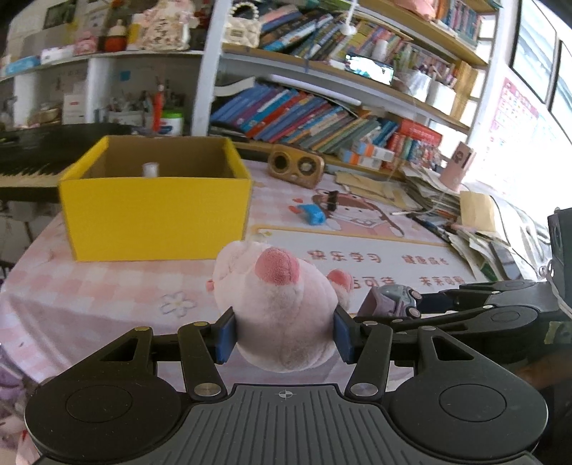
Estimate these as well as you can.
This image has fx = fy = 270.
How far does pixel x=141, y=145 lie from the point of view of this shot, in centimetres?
40.1cm
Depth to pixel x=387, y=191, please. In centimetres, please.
76.6cm
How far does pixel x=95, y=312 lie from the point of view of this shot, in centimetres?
22.9cm
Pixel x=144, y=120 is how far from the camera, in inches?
29.3in
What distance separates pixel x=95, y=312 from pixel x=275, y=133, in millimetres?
729mm
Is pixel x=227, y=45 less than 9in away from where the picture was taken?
nope
